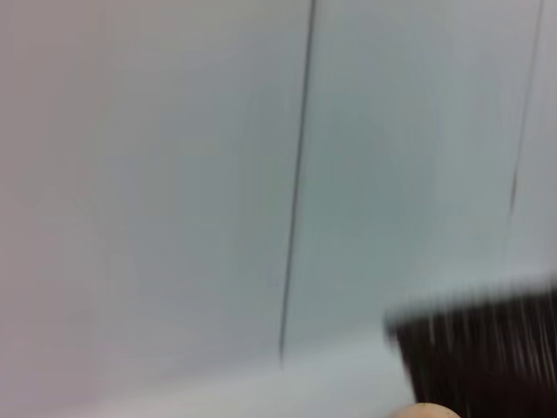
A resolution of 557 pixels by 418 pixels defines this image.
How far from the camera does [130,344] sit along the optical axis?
458 millimetres

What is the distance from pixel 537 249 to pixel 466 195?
18.2 centimetres

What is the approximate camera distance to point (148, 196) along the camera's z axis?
437 millimetres

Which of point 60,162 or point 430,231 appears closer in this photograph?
point 60,162

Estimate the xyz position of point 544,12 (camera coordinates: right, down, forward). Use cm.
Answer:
(28.7, -21.3, 63.8)

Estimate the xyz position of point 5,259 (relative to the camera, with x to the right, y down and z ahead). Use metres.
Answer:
(-0.175, 0.032, 0.379)

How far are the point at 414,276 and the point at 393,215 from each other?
0.088 meters

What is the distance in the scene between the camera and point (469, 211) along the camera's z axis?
0.660 m

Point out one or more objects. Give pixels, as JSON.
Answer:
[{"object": "basket", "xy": [499, 355]}]

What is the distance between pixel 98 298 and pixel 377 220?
11.07 inches

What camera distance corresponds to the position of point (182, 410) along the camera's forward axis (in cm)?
48.4

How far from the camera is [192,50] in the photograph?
1.416ft

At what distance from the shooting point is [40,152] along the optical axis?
378 mm

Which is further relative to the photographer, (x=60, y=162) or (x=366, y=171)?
(x=366, y=171)

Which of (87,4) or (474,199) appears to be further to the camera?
(474,199)

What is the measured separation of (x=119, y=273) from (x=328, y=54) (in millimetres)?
249

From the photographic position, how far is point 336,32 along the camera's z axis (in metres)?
0.502

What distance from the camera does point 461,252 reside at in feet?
2.209
